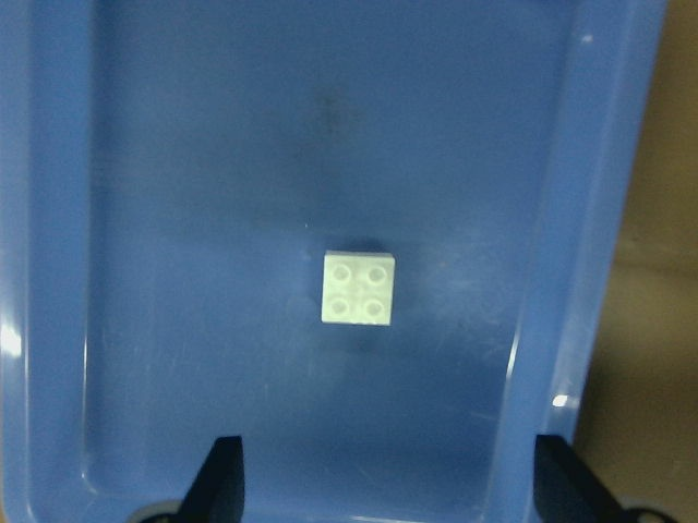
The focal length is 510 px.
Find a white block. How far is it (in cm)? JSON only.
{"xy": [357, 280], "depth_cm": 24.6}
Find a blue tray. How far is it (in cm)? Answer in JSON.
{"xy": [194, 146], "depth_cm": 24.6}
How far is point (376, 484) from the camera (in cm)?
27.8
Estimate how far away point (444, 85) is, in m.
0.242
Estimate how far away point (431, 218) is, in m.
0.253
